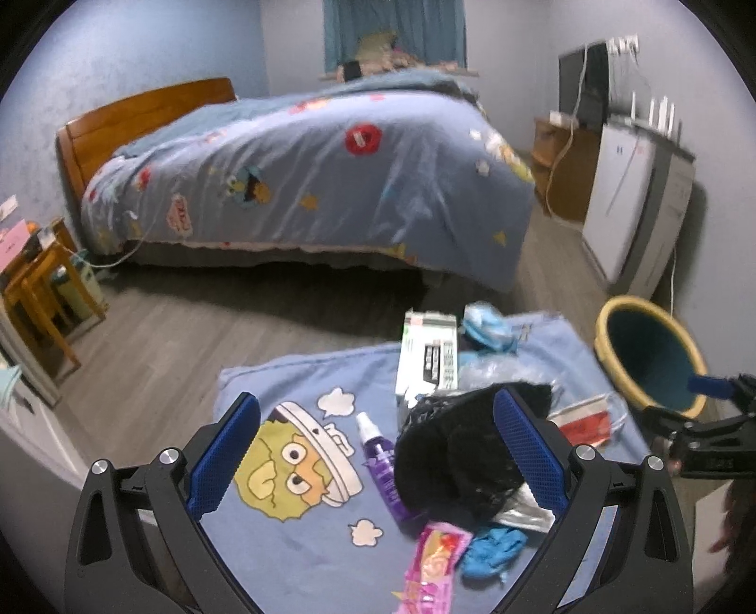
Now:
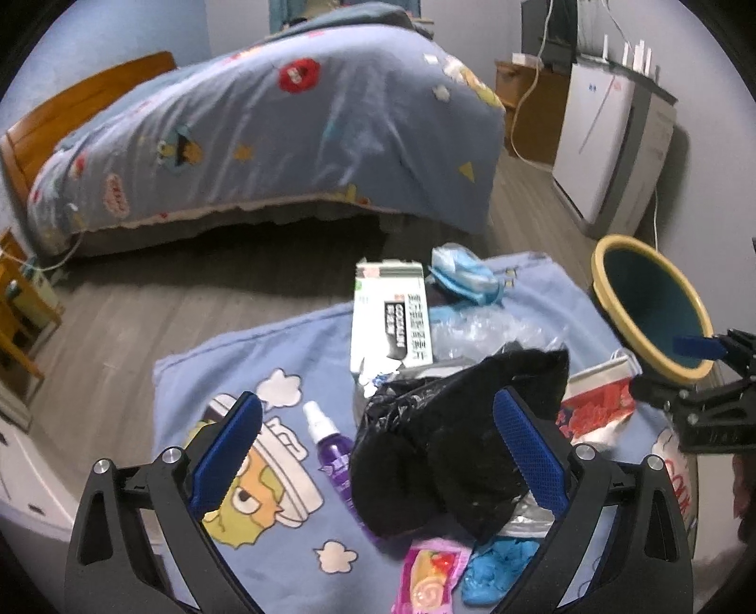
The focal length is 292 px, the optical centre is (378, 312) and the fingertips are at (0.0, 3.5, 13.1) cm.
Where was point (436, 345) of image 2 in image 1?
[461, 380]
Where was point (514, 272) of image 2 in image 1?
[529, 328]
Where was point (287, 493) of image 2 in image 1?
[334, 479]
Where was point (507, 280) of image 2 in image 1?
[522, 334]
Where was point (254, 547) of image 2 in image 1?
[299, 521]
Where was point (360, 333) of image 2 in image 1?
[404, 367]
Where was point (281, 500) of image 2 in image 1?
[328, 485]
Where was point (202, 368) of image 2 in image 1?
[272, 380]
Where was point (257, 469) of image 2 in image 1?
[312, 461]
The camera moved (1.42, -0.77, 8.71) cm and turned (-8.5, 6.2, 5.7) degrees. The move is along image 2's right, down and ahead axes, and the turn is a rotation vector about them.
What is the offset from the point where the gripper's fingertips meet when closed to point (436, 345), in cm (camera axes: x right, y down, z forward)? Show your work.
Same point in image 1: (461, 380)
Lens distortion: too large to triangulate
Estimated depth ≈ 24.9 cm
Right of the camera ≈ 5.1 cm
Down from the camera ≈ 2.9 cm
From the fingertips = (right, down, depth) - fingertips = (5.1, 2.9, 24.9) - (0.0, 3.5, 13.1) = (5.1, -0.6, 11.8) cm
If I closed now, would that point be between the fingertips? no
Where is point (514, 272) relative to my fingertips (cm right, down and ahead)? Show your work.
Same point in image 1: (529, 328)
Lens distortion: too large to triangulate
Estimated depth ≈ 31.9 cm
Right of the camera ≈ 16.3 cm
Down from the camera ≈ -4.7 cm
From the fingertips = (right, down, depth) - fingertips = (16.3, -4.7, 31.9) - (0.0, 3.5, 13.1) = (16.3, -8.2, 18.8) cm
If I closed now, would that point be between the fingertips? no
